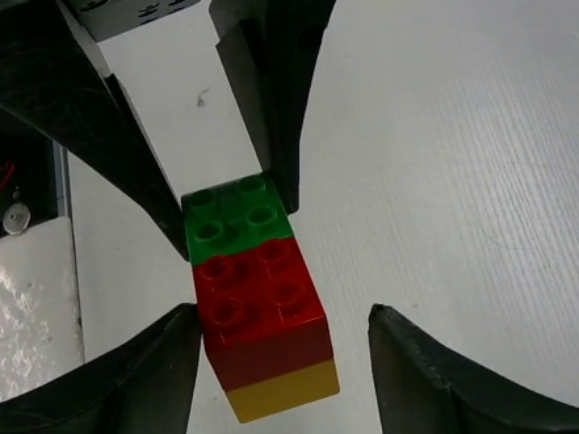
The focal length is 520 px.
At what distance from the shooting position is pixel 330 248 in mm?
378

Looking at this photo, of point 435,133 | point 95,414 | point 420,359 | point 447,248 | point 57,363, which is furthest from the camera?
point 57,363

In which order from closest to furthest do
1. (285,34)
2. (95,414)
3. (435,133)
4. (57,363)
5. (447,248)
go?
1. (95,414)
2. (285,34)
3. (447,248)
4. (435,133)
5. (57,363)

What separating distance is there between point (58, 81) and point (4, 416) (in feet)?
0.212

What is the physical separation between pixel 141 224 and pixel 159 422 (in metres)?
0.340

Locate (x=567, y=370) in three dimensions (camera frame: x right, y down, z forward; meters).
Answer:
(0.170, 0.094, 0.312)

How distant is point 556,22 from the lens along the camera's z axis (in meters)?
0.383

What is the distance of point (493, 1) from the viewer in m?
0.402

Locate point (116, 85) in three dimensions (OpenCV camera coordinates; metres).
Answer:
(-0.039, -0.030, 0.118)

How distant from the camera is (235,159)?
0.423m

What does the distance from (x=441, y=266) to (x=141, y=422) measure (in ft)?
0.952

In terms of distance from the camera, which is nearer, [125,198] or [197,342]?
[197,342]

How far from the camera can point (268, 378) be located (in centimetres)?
14.1

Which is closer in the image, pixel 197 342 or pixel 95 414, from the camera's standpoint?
pixel 95 414

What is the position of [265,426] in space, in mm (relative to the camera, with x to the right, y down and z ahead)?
(-16, 146, 351)

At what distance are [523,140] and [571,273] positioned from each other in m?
0.097

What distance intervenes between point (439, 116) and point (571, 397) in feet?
0.685

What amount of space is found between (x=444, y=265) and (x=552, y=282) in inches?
2.65

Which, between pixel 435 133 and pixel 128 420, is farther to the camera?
pixel 435 133

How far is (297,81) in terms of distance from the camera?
0.477ft

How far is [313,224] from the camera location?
15.24 inches

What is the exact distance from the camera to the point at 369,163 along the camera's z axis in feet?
1.279

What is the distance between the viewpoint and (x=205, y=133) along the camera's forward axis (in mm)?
439
